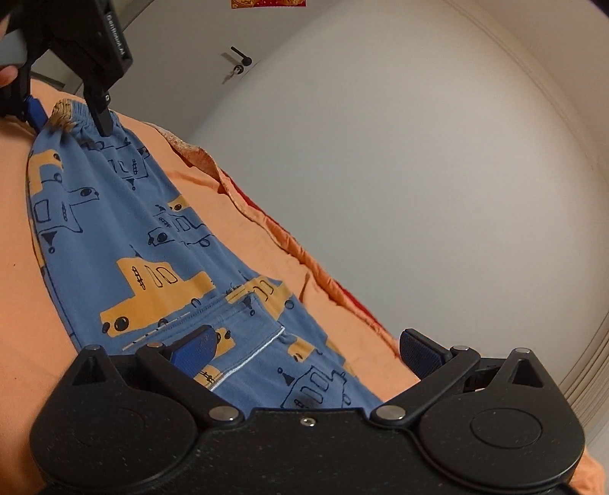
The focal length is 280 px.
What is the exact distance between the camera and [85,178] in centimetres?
14.6

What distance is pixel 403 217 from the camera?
1.387 metres

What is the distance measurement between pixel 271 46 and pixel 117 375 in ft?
6.098

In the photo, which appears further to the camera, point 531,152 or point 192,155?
point 531,152

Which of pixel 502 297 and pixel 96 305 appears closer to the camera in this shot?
pixel 96 305

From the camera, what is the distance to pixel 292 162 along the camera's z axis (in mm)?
1406

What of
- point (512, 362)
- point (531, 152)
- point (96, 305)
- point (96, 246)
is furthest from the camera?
point (531, 152)

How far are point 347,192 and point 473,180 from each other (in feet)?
2.363

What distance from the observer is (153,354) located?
0.081 meters

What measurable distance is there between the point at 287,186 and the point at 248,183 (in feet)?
0.684

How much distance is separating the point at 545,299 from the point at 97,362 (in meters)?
2.043

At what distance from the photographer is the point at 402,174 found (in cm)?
136.4

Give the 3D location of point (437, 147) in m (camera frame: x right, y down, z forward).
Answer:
(0.692, -0.639, 1.331)

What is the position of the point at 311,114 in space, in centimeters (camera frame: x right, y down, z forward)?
(1.2, -80.6, 137.3)

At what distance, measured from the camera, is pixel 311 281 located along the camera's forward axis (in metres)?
0.434

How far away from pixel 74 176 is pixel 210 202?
238 mm

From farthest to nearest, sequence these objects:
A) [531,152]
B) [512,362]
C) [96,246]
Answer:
1. [531,152]
2. [96,246]
3. [512,362]

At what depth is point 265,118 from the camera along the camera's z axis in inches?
55.02

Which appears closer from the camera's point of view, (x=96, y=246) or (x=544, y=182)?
(x=96, y=246)

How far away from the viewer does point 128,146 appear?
0.222 meters

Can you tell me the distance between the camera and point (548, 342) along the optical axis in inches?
54.44

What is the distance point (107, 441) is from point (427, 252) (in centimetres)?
151.0

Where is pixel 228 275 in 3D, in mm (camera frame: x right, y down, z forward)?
(-66, 8, 224)
